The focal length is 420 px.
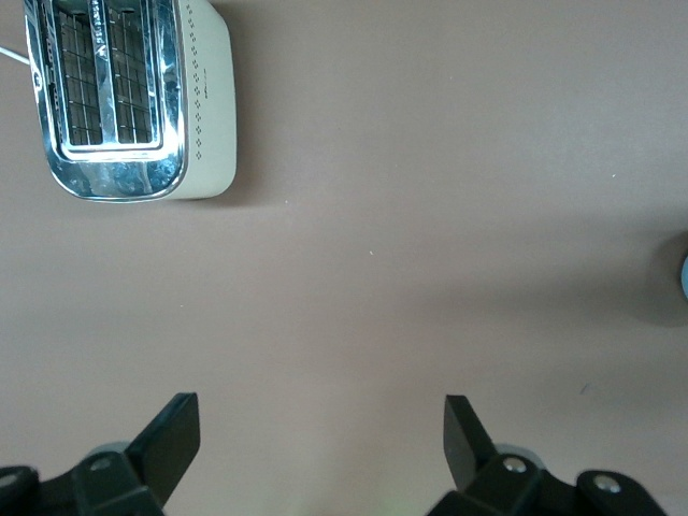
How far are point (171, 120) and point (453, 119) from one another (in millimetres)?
349

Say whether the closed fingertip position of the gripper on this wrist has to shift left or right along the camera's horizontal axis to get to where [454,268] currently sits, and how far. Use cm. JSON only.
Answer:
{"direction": "right", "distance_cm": 16.0}

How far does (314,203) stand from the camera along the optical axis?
585 mm

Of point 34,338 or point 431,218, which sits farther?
point 34,338

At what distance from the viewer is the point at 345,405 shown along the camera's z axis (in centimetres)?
63.0

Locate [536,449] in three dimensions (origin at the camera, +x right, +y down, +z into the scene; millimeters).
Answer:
(285, 281, 621)

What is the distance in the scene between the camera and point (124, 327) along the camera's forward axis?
0.636 m

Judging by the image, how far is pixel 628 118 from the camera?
0.537 m

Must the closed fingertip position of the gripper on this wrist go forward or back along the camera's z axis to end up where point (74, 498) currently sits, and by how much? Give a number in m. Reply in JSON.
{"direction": "back", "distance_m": 0.067}

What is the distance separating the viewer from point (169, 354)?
63.8 cm

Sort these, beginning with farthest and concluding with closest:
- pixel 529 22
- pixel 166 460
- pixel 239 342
pixel 239 342 > pixel 529 22 > pixel 166 460

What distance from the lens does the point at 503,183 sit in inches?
22.13

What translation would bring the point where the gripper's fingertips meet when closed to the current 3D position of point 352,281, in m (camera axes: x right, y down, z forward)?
(0.017, -0.036, 0.434)

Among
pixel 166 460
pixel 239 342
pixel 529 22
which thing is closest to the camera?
pixel 166 460

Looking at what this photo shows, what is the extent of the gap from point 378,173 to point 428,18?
207mm

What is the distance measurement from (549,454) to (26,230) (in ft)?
2.809

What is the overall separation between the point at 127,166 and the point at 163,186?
4.2 centimetres

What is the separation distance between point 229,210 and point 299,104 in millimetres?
176

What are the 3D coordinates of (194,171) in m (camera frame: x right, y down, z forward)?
(-0.164, -0.098, 0.446)

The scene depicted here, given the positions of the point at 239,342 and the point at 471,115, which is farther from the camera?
the point at 239,342

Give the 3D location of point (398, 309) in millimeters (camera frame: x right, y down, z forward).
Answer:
(73, 67, 601)

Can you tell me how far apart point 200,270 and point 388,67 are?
38.8 centimetres

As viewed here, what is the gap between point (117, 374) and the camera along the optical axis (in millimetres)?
650

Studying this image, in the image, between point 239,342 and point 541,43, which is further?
point 239,342

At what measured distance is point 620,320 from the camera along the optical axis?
1.905ft

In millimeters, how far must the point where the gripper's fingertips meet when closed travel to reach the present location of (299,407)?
503

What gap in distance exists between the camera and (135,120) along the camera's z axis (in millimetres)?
444
